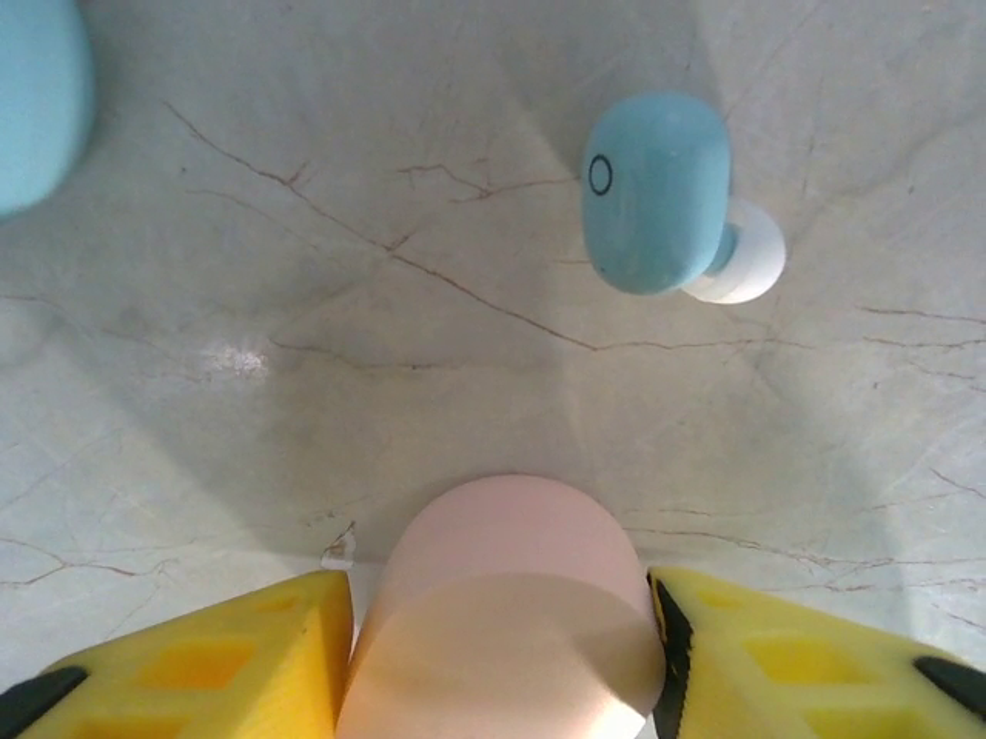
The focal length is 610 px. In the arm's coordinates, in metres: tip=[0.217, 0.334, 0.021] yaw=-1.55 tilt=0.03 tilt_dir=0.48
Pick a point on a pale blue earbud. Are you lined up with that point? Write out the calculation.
Pale blue earbud: at (663, 193)
Spot straight below the gripper: (495, 599)
Gap right in the image ≈ 0.018 m
Gap up in the image ≈ 0.062 m
Image right, in the arm's axes = (cos(yaw), sin(yaw)) = (cos(-1.55), sin(-1.55)) = (0.021, -1.000)
Image up, in the arm's axes = (-sin(yaw), cos(yaw)) = (1.000, 0.021)
Move = gap right × image right + gap up × image up = 0.018 × (0.021, -1.000) + 0.062 × (1.000, 0.021) = (0.062, -0.017) m
New position = tip + move = (0.217, 0.334) + (0.062, -0.017) = (0.279, 0.317) m
Distance to move = √(0.062² + (-0.017)²) = 0.064 m
Lined up (within 0.02 m)? 0.064 ≥ 0.02, so no
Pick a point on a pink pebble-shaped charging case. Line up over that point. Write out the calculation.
Pink pebble-shaped charging case: at (509, 599)
Spot straight below the gripper: (495, 599)
Gap right in the image ≈ 0.002 m
Gap up in the image ≈ 0.009 m
Image right, in the arm's axes = (cos(yaw), sin(yaw)) = (cos(-1.55), sin(-1.55)) = (0.021, -1.000)
Image up, in the arm's axes = (-sin(yaw), cos(yaw)) = (1.000, 0.021)
Move = gap right × image right + gap up × image up = 0.002 × (0.021, -1.000) + 0.009 × (1.000, 0.021) = (0.009, -0.002) m
New position = tip + move = (0.217, 0.334) + (0.009, -0.002) = (0.226, 0.332) m
Distance to move = √(0.009² + (-0.002)²) = 0.009 m
Lined up to begin with (within 0.02 m)? 0.009 < 0.02, so yes
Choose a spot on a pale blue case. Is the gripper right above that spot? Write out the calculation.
Pale blue case: at (31, 91)
Spot straight below the gripper: (495, 599)
Gap right in the image ≈ -0.044 m
Gap up in the image ≈ 0.072 m
Image right, in the arm's axes = (cos(yaw), sin(yaw)) = (cos(-1.55), sin(-1.55)) = (0.021, -1.000)
Image up, in the arm's axes = (-sin(yaw), cos(yaw)) = (1.000, 0.021)
Move = gap right × image right + gap up × image up = -0.044 × (0.021, -1.000) + 0.072 × (1.000, 0.021) = (0.071, 0.046) m
New position = tip + move = (0.217, 0.334) + (0.071, 0.046) = (0.288, 0.380) m
Distance to move = √(0.071² + 0.046²) = 0.085 m
Lined up (within 0.02 m)? 0.085 ≥ 0.02, so no
